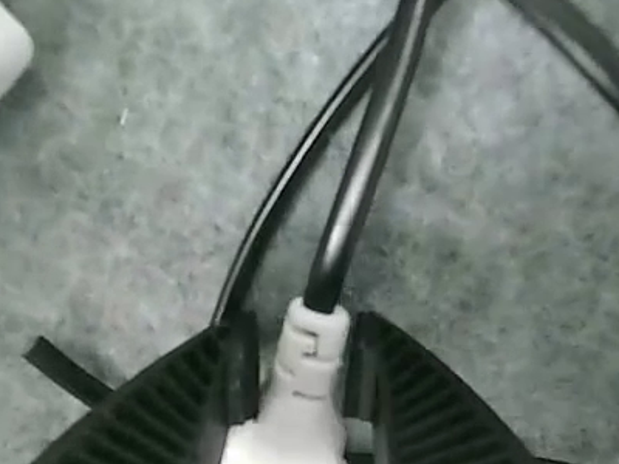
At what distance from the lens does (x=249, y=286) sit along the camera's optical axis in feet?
0.40

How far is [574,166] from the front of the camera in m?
0.11

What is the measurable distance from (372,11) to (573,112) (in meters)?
0.04

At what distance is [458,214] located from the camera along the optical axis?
0.383 feet

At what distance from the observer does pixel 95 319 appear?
12.5cm

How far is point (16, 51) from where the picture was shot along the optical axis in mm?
100

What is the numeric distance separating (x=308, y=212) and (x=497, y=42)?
0.04 m

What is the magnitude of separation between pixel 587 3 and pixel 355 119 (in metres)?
0.04

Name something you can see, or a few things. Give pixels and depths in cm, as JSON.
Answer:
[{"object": "white plug", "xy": [290, 435], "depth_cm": 11.8}]

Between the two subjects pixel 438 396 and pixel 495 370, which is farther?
pixel 495 370

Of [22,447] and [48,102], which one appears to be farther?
[22,447]

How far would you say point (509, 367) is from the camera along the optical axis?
12.7 cm

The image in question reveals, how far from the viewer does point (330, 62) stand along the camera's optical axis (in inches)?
4.28

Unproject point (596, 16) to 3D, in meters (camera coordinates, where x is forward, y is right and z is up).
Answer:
(0.106, 0.044, 0.033)

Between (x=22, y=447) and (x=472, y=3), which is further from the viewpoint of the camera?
(x=22, y=447)

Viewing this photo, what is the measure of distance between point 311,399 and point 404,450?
2.4 cm

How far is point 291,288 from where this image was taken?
12.2cm

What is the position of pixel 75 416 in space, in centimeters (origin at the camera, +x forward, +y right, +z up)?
(13.2, -4.4, -3.5)
